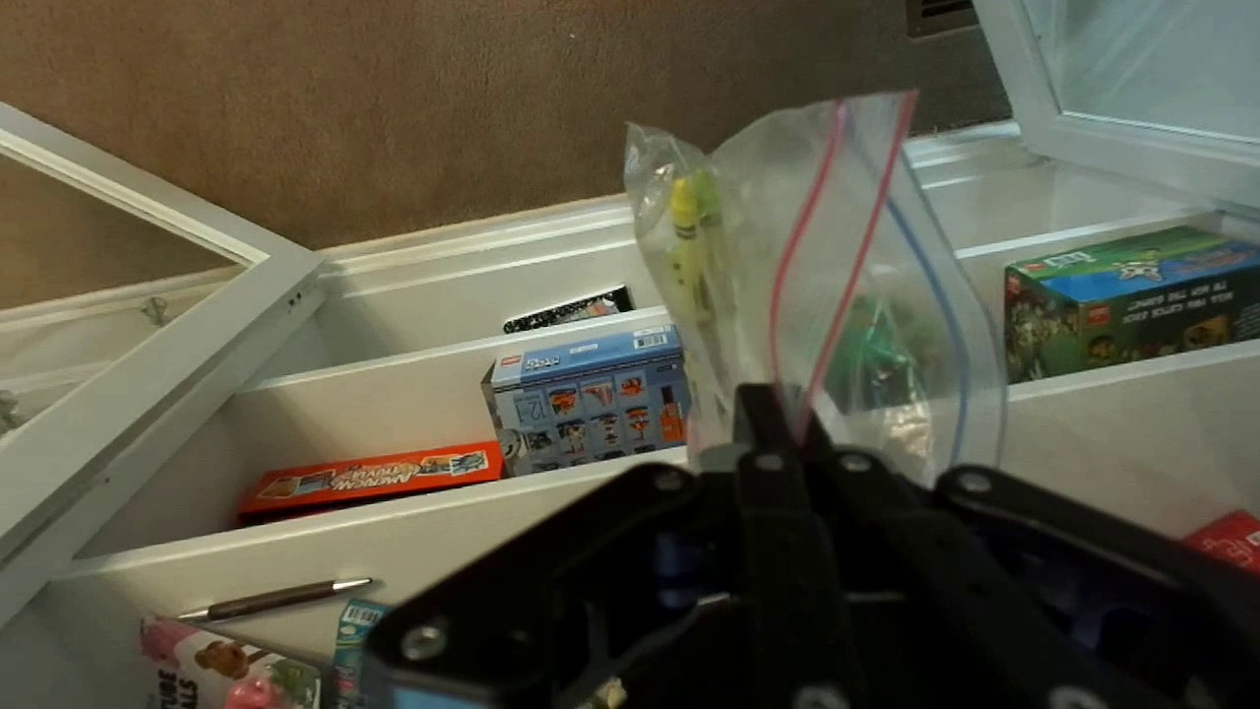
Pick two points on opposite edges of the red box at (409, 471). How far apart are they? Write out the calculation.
True size ≈ 27.5 cm
Edge pixels: (246, 497), (503, 457)
Size in the image = √((503 − 246)² + (497 − 457)²) = 260 px
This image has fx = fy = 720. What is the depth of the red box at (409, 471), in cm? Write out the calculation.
Depth = focal length × true size ÷ size in the image = 720 × 27.5 ÷ 260 = 76.2 cm
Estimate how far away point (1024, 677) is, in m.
0.07
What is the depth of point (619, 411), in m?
0.73
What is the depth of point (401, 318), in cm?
106.3
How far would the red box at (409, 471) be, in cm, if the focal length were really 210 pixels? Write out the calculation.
Depth = focal length × true size ÷ size in the image = 210 × 27.5 ÷ 260 = 22.2 cm
